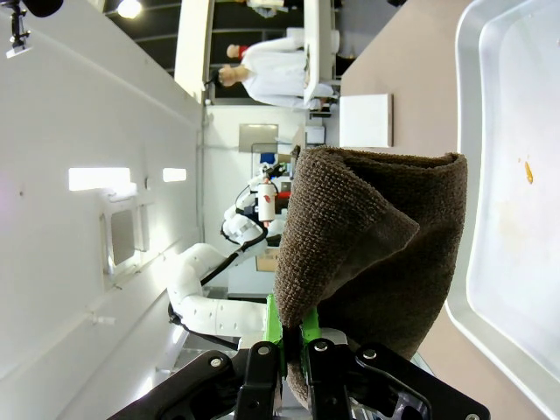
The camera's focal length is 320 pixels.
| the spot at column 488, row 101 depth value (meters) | 0.281 |
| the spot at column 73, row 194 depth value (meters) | 2.041 |
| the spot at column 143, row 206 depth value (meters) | 3.324 |
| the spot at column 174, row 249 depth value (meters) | 4.391 |
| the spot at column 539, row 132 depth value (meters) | 0.210 |
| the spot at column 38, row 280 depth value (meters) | 1.611 |
